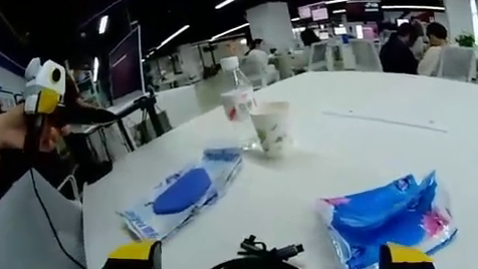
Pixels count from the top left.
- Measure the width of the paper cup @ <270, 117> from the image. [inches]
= 2.1
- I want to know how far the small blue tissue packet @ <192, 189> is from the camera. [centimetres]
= 30.3
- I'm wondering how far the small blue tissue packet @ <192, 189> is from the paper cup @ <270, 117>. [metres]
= 0.160
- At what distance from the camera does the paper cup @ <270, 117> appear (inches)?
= 12.4
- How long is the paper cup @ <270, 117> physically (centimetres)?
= 9.1
